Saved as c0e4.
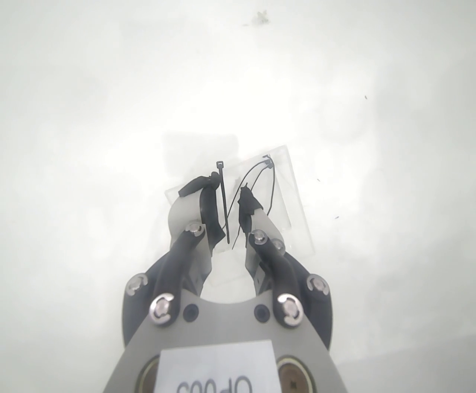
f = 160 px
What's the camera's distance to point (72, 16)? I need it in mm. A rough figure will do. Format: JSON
{"value_mm": 125}

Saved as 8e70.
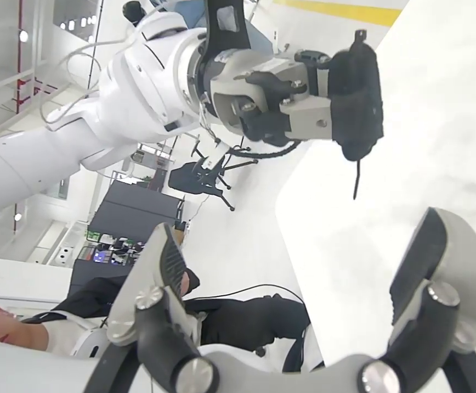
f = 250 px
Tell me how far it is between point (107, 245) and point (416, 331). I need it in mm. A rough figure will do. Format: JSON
{"value_mm": 4884}

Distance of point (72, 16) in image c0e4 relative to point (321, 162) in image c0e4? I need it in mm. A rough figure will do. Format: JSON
{"value_mm": 234}

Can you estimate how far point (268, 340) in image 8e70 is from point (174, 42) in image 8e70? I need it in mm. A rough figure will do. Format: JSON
{"value_mm": 850}

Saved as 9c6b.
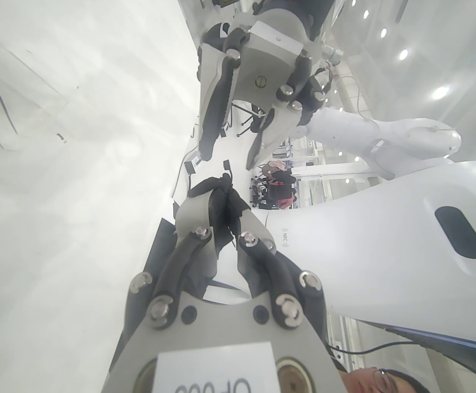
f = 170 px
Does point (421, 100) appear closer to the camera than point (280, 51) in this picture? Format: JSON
{"value": false}

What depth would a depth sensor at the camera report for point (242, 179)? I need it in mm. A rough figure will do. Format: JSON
{"value_mm": 3444}

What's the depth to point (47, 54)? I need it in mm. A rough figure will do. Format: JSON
{"value_mm": 187}

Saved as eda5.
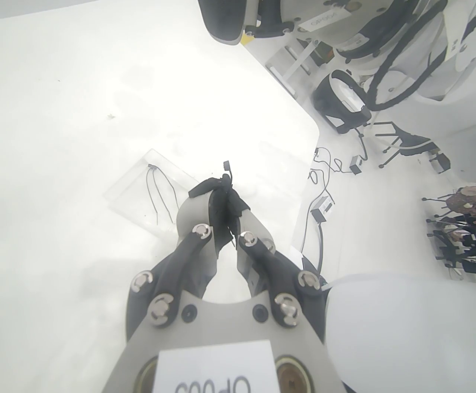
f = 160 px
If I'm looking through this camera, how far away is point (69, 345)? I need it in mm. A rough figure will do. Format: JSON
{"value_mm": 176}

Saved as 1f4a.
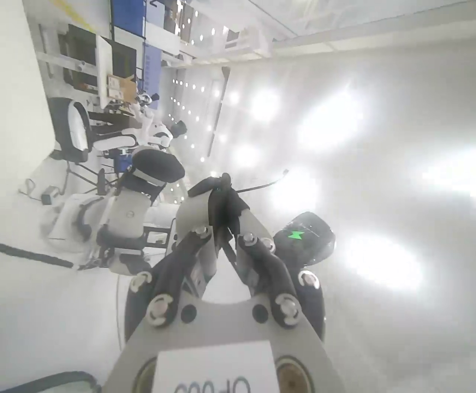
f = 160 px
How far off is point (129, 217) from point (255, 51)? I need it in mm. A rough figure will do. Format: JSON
{"value_mm": 5782}

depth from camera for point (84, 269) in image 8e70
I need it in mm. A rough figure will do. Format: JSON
{"value_mm": 4085}

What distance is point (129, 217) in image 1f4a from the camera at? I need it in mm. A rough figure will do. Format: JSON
{"value_mm": 201}

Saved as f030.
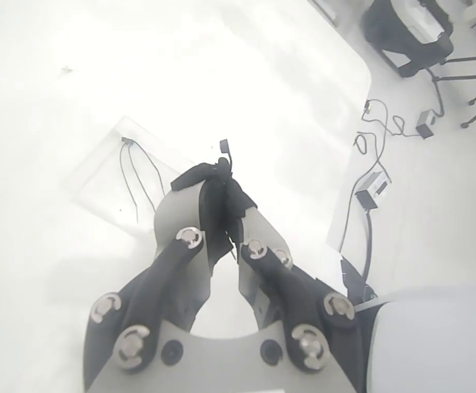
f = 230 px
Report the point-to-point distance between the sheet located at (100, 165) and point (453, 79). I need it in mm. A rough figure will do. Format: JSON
{"value_mm": 3373}

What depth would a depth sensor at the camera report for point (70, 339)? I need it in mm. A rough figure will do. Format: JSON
{"value_mm": 206}

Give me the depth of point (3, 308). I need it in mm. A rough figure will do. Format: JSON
{"value_mm": 189}

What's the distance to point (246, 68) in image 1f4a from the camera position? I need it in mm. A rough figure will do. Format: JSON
{"value_mm": 5110}

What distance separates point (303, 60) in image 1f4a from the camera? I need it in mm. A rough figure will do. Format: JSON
{"value_mm": 3788}

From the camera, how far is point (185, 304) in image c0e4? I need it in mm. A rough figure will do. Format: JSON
{"value_mm": 62}

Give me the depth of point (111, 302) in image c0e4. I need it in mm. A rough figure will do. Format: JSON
{"value_mm": 197}

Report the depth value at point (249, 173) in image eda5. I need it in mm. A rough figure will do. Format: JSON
{"value_mm": 371}

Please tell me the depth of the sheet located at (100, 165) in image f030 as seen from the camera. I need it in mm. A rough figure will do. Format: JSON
{"value_mm": 245}

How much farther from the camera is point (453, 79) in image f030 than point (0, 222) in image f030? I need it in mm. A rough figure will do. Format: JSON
{"value_mm": 2211}

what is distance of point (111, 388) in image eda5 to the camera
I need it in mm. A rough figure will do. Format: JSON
{"value_mm": 45}

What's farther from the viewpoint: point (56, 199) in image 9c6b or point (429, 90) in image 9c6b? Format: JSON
{"value": "point (429, 90) in image 9c6b"}

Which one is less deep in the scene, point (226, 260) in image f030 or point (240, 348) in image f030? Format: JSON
{"value": "point (240, 348) in image f030"}

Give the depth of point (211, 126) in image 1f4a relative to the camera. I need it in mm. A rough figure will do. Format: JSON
{"value_mm": 6263}

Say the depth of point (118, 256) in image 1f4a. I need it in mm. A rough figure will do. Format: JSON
{"value_mm": 191}

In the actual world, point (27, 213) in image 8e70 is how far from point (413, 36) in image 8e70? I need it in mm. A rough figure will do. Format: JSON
{"value_mm": 6505}

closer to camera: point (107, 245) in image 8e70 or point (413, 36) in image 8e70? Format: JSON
{"value": "point (413, 36) in image 8e70"}

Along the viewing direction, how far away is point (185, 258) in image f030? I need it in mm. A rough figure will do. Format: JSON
{"value_mm": 79}

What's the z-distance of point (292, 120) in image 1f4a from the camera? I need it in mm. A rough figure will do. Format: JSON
{"value_mm": 3993}

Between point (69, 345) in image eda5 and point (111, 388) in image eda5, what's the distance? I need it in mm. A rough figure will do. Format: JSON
{"value_mm": 216}

